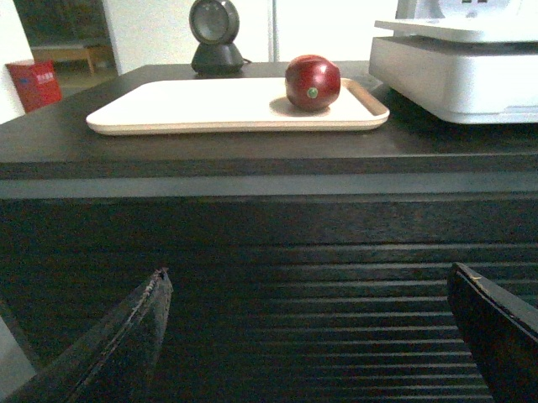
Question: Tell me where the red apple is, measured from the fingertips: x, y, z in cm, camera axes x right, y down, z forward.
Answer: [2.7, -15.2, 24.9]

